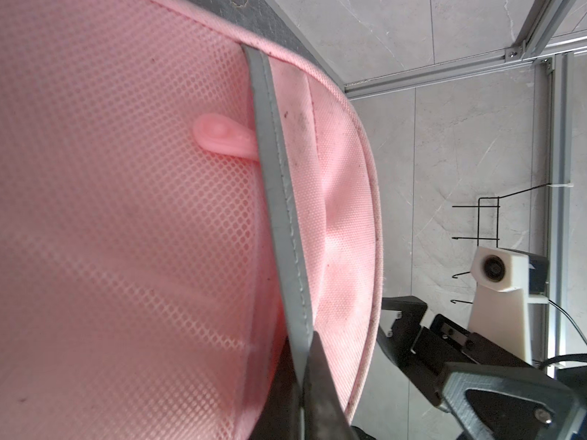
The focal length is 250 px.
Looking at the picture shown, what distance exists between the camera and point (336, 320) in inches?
4.78

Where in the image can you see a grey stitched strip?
[278, 212]

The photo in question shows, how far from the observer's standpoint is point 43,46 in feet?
0.22

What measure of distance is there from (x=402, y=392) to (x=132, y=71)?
905 mm

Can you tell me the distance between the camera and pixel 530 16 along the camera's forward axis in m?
0.43

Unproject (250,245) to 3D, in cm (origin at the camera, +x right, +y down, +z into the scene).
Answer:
(-1.4, 0.8, 8.4)

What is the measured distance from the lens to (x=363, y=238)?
12.8 cm

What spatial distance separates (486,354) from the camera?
19.5 centimetres

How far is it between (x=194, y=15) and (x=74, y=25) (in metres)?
0.03

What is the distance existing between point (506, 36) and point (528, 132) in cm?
20.5

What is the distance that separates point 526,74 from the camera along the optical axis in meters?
0.54

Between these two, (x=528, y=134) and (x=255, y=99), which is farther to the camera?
(x=528, y=134)

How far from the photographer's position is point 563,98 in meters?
0.49

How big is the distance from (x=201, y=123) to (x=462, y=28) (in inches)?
25.25

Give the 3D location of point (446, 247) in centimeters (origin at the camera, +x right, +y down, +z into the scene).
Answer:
(41.2, 6.7, 64.8)

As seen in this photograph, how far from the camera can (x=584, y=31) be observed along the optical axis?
0.46m

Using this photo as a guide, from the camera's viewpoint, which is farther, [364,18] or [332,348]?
[364,18]

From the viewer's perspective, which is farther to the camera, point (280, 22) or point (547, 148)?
point (547, 148)
